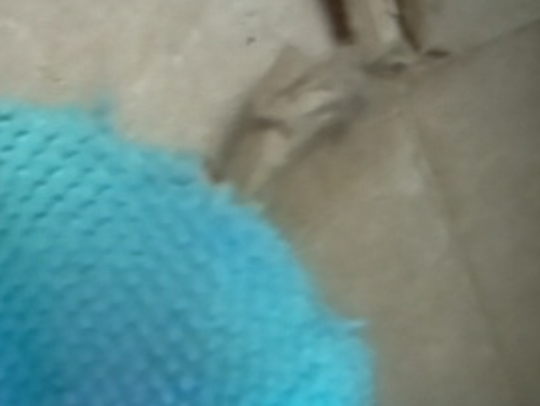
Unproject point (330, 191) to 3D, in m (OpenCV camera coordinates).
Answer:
(0.006, -0.001, 0.068)

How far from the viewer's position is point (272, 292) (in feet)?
0.196

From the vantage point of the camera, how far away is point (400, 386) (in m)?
0.070

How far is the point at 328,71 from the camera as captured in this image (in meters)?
0.067

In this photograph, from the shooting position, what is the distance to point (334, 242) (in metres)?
0.068

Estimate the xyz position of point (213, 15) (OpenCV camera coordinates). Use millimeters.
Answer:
(-5, -18, 65)

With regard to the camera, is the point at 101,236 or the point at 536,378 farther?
the point at 536,378

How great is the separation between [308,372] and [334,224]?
1.5 centimetres

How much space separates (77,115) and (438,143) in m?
0.036

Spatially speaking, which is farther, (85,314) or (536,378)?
(536,378)

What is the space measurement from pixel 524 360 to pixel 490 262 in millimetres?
11

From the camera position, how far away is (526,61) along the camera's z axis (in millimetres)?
74

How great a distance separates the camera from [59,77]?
6.0 centimetres

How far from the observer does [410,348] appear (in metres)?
0.071

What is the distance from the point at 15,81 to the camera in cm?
5.9

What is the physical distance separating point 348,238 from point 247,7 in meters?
0.024

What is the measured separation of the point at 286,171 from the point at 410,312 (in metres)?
0.020

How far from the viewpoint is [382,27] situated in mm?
69

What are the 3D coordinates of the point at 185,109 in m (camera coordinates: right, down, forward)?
(-0.008, -0.009, 0.064)
